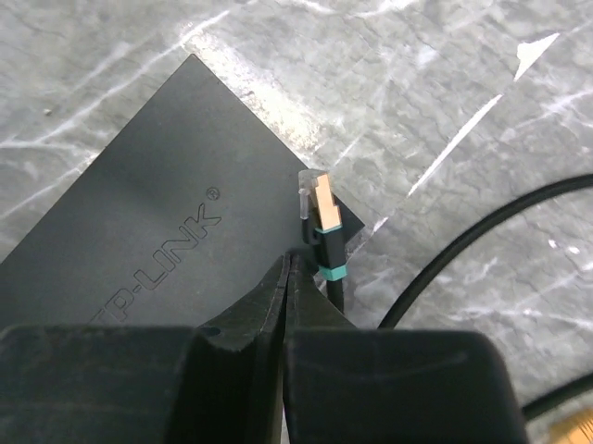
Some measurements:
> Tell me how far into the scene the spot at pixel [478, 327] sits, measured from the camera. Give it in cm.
Approximately 17.9 cm
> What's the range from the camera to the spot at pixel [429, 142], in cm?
Approximately 17.1 cm
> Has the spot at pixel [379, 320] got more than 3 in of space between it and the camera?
Yep
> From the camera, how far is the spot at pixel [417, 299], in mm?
Approximately 179 mm
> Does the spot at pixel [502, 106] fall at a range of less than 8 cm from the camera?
Nope
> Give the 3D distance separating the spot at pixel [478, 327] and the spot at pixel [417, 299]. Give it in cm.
Approximately 3.4 cm
